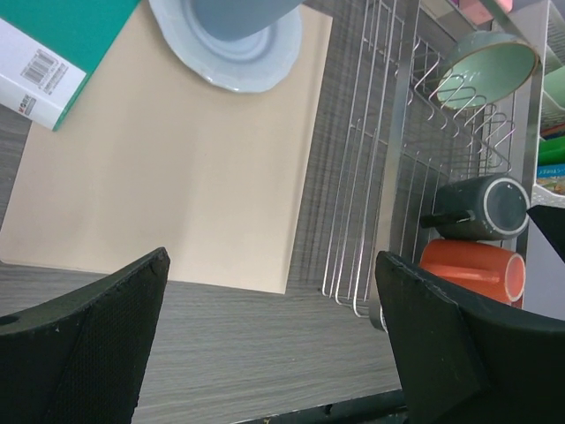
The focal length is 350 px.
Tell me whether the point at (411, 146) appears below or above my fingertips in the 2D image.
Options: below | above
above
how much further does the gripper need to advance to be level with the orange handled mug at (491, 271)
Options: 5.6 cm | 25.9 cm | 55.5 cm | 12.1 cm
12.1 cm
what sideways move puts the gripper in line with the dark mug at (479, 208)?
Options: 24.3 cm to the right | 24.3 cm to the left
24.3 cm to the right
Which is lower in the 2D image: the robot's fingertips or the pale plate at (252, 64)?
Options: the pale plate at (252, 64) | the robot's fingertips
the robot's fingertips
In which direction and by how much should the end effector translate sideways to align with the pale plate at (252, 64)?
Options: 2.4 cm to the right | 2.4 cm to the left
2.4 cm to the left
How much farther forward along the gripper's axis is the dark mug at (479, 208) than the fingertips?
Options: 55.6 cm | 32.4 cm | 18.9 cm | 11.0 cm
18.9 cm
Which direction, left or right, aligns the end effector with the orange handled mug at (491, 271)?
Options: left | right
right
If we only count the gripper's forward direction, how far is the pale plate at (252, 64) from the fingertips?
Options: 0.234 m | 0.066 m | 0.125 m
0.234 m
